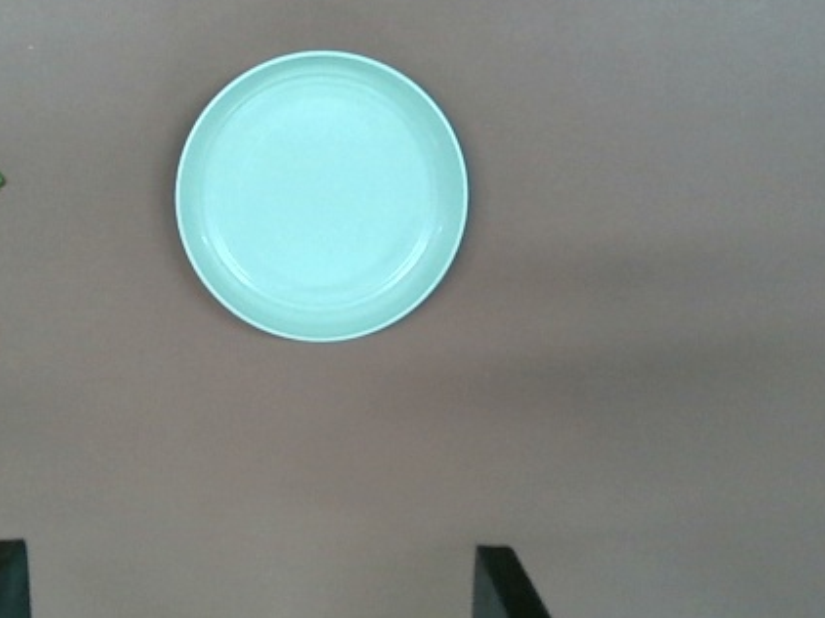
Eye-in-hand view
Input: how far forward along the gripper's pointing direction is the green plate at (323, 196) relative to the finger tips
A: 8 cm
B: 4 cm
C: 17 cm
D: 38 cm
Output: D
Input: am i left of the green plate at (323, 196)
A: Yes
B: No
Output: A
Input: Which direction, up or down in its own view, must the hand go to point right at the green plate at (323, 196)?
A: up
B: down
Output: A
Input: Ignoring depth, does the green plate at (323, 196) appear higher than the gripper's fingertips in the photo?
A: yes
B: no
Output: A
